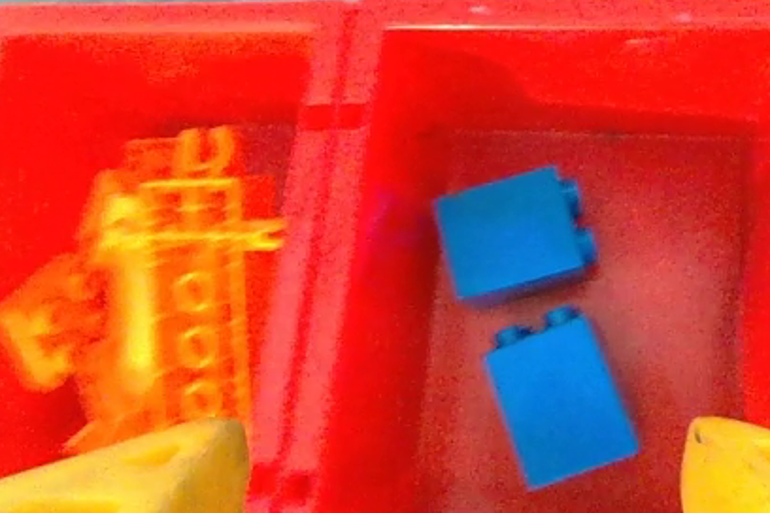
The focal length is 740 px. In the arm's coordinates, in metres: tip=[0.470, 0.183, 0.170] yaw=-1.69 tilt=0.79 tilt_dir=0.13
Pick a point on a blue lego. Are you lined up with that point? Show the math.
Blue lego: at (555, 389)
Where the gripper would land if lowered straight down: (566, 431)
Error right in the picture ≈ -0.003 m
Error up in the picture ≈ 0.011 m
Picture right, in the arm's axes = (cos(yaw), sin(yaw)) = (cos(-1.69), sin(-1.69)) = (-0.119, -0.993)
Picture up, in the arm's axes = (-sin(yaw), cos(yaw)) = (0.993, -0.119)
Move = error right * picture right + error up * picture up = -0.003 * (-0.119, -0.993) + 0.011 * (0.993, -0.119) = (0.011, 0.002) m
Target = tip + move = (0.470, 0.183) + (0.011, 0.002) = (0.481, 0.185) m
Distance to move = sqrt(0.011^2 + 0.002^2) = 0.011 m
Lined up (within 0.02 m)? 0.011 < 0.02, so yes
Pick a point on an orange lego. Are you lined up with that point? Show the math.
Orange lego: at (136, 315)
Where the gripper would land if lowered straight down: (566, 431)
Error right in the picture ≈ -0.133 m
Error up in the picture ≈ 0.033 m
Picture right, in the arm's axes = (cos(yaw), sin(yaw)) = (cos(-1.69), sin(-1.69)) = (-0.119, -0.993)
Picture up, in the arm's axes = (-sin(yaw), cos(yaw)) = (0.993, -0.119)
Move = error right * picture right + error up * picture up = -0.133 * (-0.119, -0.993) + 0.033 * (0.993, -0.119) = (0.049, 0.128) m
Target = tip + move = (0.470, 0.183) + (0.049, 0.128) = (0.519, 0.311) m
Distance to move = sqrt(0.049^2 + 0.128^2) = 0.137 m
Lined up (within 0.02 m)? 0.137 >= 0.02, so no
